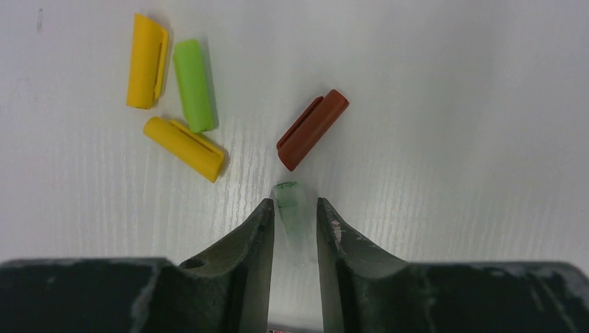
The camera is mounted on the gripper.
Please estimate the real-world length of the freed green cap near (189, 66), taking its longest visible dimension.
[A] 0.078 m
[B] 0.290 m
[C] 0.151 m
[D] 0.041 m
D
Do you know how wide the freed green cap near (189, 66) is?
0.013 m.
